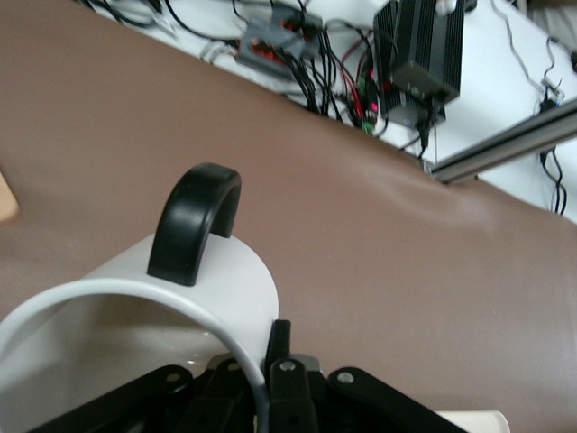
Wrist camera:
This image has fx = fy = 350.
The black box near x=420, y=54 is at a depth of twenty-three inches.
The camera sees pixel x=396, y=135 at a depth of twenty-six inches.
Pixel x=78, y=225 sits fifteen inches from the camera.
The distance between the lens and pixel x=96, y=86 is seventeen inches.
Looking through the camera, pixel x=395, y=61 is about twenty-three inches away.
